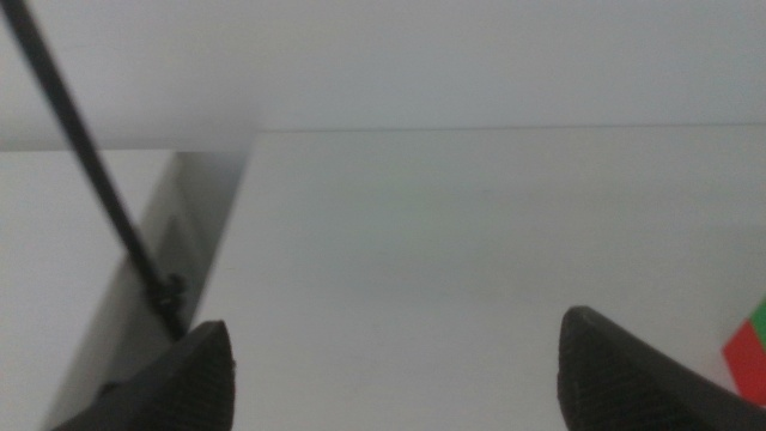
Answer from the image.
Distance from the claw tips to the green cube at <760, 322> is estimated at 41.7 cm.
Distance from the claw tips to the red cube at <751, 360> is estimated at 42.5 cm.
